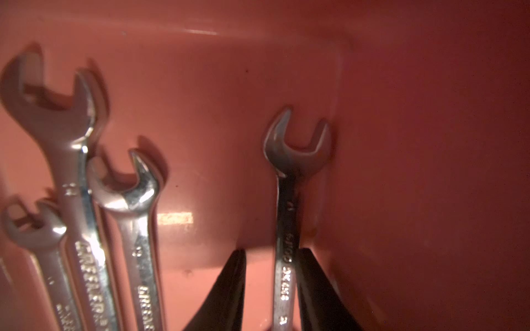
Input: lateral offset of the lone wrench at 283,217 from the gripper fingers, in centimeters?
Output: right 0.5
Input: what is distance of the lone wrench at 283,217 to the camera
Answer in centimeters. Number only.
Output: 9.0
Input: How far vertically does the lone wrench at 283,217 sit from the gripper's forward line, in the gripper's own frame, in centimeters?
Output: up 2.5
